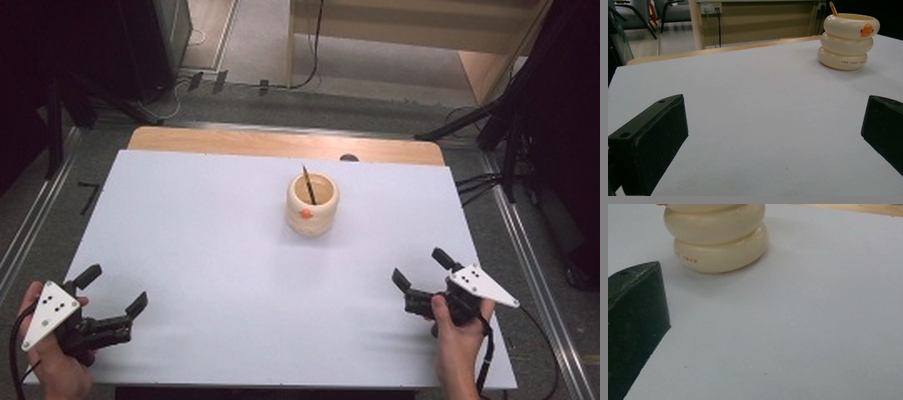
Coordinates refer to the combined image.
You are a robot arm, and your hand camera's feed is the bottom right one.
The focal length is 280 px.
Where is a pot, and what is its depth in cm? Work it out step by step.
Location: (712, 211)
Edge pixels: (665, 219), (764, 207)
Apparent size = √((764 − 665)² + (219 − 207)²) = 100 px
Actual size ≈ 9.5 cm
Distance = focal length × actual size ÷ apparent size = 280 × 9.5 ÷ 100 = 26.6 cm
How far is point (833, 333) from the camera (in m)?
0.203
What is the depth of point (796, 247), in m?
0.320
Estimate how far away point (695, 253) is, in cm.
26.9
